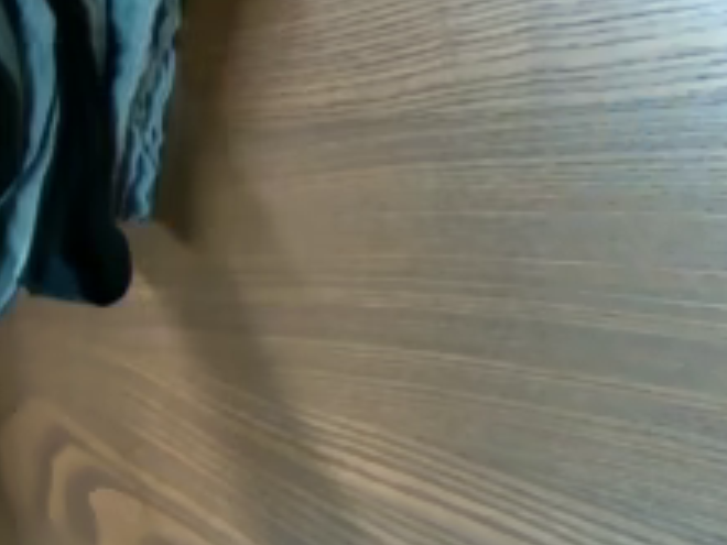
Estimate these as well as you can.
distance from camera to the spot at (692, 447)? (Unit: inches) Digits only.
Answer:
11.1
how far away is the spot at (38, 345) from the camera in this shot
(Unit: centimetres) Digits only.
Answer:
75.7
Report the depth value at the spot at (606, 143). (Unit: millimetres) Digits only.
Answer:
295
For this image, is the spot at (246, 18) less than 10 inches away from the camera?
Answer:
No.
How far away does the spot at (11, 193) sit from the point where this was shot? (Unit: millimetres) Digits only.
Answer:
483
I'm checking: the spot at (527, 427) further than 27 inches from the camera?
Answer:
No.
